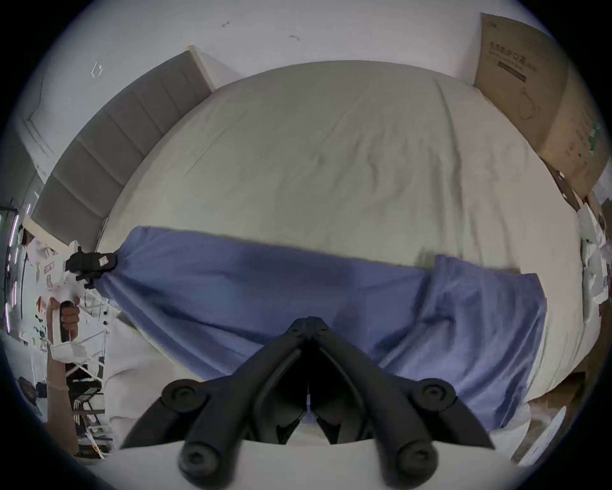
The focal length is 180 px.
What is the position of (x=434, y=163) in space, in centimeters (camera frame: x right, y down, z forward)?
(18.1, -11.6, 19.7)

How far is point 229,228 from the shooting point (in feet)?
0.71

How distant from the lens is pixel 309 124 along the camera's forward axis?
0.928ft

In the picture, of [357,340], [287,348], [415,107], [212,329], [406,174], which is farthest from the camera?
[415,107]

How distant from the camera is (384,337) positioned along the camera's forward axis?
0.440 ft

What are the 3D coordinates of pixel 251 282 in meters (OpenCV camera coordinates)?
(-0.057, 0.038, 0.181)

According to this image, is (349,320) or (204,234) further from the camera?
(204,234)

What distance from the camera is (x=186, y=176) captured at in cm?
30.6

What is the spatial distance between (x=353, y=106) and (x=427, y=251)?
320 millimetres

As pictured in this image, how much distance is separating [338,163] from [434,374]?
0.27m

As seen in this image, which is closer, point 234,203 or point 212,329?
point 212,329

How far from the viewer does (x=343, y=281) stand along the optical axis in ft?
0.53

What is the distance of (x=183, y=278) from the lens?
201 mm

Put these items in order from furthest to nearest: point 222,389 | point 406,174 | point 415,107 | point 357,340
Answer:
point 415,107
point 406,174
point 357,340
point 222,389

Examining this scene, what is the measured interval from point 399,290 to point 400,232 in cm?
6.0

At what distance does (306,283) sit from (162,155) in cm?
62.9

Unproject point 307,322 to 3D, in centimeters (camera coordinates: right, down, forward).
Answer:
(0.1, 4.4, 9.7)

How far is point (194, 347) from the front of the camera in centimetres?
15.7

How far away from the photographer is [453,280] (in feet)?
0.44

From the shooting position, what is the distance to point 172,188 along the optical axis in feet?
0.99

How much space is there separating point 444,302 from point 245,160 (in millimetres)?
332

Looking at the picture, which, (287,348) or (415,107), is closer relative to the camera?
(287,348)

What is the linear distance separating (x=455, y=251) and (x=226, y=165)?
35.7 centimetres
